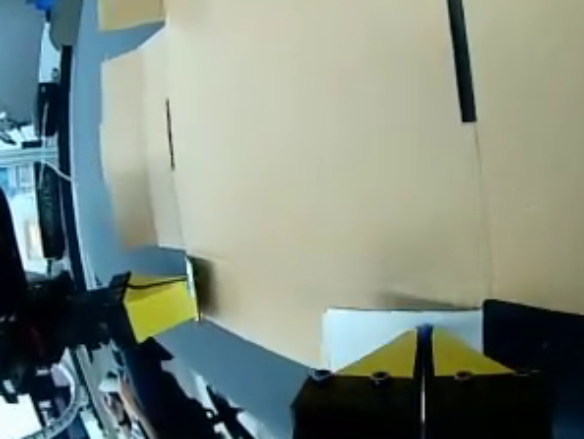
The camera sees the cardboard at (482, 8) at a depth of 85 mm.
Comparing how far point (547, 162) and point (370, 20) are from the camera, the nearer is point (547, 162).
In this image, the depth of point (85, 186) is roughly 568 mm.
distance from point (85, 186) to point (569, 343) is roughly 623 mm
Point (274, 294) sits 177 mm from the camera.
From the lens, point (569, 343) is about 80 mm away.
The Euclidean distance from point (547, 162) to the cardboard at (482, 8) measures 42 mm.
